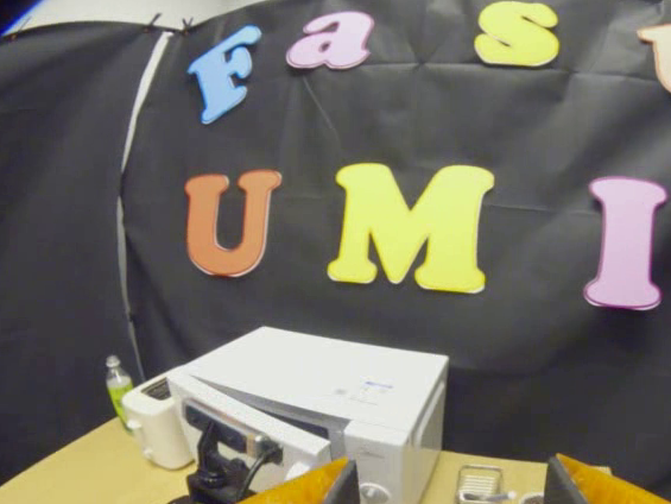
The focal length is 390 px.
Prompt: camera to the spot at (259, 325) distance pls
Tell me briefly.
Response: Looks like 0.976 m.

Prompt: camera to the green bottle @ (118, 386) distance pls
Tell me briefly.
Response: Looks like 0.728 m.

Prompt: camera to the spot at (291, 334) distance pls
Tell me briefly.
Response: Looks like 0.832 m.

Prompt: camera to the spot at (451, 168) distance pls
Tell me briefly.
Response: Looks like 0.793 m.

